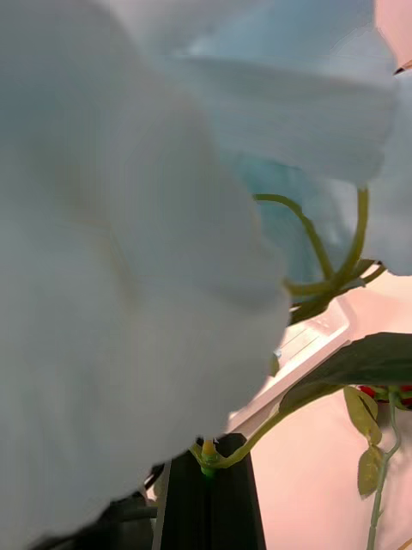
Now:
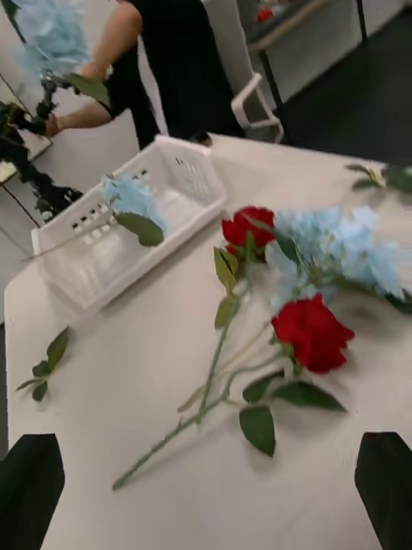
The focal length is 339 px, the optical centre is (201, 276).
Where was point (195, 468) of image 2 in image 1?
out of view
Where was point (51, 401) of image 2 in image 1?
out of view
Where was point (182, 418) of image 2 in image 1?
out of view
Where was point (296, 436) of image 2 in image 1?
out of view
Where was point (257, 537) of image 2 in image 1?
out of view
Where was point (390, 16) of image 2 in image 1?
out of view
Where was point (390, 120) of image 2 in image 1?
out of view
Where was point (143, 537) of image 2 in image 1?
out of view
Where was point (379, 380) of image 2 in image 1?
out of view
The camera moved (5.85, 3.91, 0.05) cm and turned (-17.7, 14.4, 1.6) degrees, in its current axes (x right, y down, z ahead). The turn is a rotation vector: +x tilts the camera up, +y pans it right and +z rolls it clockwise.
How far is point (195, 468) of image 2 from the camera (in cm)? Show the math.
Match in image 1: out of view, so can't triangulate
Estimated depth ≈ 35.1 cm
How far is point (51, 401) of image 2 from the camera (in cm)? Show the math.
Match in image 1: out of view, so can't triangulate
Estimated depth ≈ 52.5 cm
